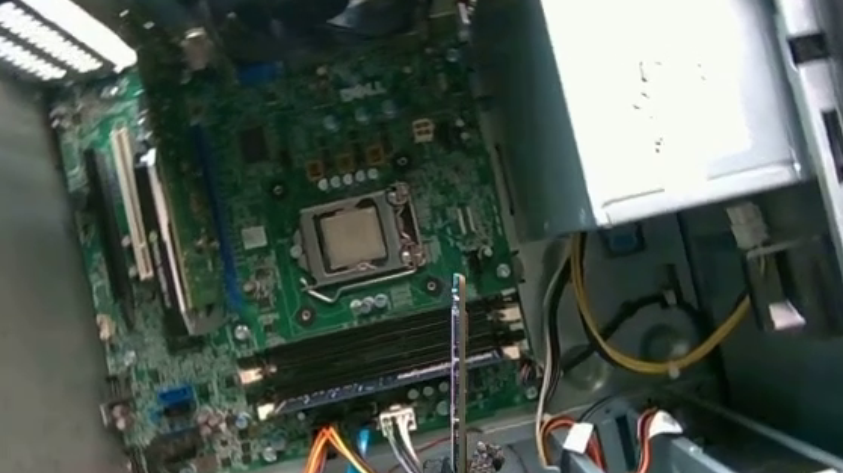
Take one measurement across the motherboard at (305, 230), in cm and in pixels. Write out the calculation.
True span ≈ 24.4 cm
Endpoints: (87, 269), (497, 197)
Span in the image = √((497 - 87)² + (269 - 197)²) = 416 px
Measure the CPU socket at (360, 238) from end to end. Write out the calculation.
True span ≈ 6.8 cm
Endpoints: (301, 253), (415, 225)
Span in the image = √((415 - 301)² + (253 - 225)²) = 117 px
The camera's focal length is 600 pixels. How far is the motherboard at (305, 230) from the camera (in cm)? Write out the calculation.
Distance from the camera = focal length × true span / span in the image = 600 × 24.4 / 416 = 35.2 cm
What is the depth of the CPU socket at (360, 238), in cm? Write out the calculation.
Distance from the camera = focal length × true span / span in the image = 600 × 6.8 / 117 = 34.9 cm
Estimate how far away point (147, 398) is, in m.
0.344
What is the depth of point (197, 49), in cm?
32.8
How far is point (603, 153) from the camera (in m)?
0.214
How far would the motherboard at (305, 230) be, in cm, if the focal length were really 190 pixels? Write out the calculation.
Distance from the camera = focal length × true span / span in the image = 190 × 24.4 / 416 = 11.1 cm
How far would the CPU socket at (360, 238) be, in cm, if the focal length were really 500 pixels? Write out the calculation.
Distance from the camera = focal length × true span / span in the image = 500 × 6.8 / 117 = 29.1 cm
